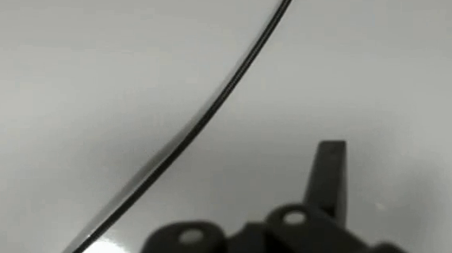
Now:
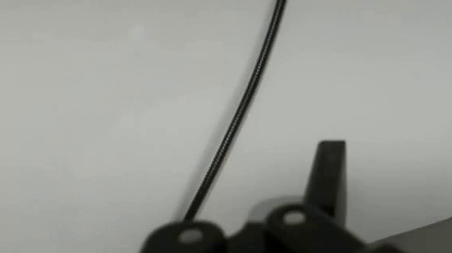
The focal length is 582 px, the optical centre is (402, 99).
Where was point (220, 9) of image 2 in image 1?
[186, 73]
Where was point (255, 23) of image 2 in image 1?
[211, 89]
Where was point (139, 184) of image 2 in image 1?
[64, 199]
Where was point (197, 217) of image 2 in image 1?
[103, 234]
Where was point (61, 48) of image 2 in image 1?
[40, 79]
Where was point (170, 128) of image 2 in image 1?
[108, 159]
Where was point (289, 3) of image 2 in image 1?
[245, 78]
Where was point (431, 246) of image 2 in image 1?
out of view
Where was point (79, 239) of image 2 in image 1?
out of view
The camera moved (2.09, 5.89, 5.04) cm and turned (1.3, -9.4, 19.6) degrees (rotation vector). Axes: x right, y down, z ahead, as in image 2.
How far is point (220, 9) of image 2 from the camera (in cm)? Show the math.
Same point in image 1: (186, 73)
Lens distortion: small
With the camera's turn undone = (186, 73) rotated by (-1.3, 9.4, -19.6) degrees = (293, 142)
Parallax in y = 142 - 9 = 133 px
Pixels from centre = 142 - 99 = 43 px
Depth = (focal length * move down - pixels from centre * move ahead) / parallax = (582 * 5.89 - 43 * 5.04) / 133 = (3427.98 - 216.72) / 133 = 3211.26 / 133 = 24.1 cm
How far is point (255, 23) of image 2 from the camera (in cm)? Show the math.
Same point in image 1: (211, 89)
Lens distortion: small
With the camera's turn undone = (211, 89) rotated by (-1.3, 9.4, -19.6) degrees = (320, 149)
Parallax in y = 149 - 23 = 126 px
Pixels from centre = 149 - 99 = 50 px
Depth = (focal length * move down - pixels from centre * move ahead) / parallax = (582 * 5.89 - 50 * 5.04) / 126 = (3427.98 - 252) / 126 = 3175.98 / 126 = 25.2 cm
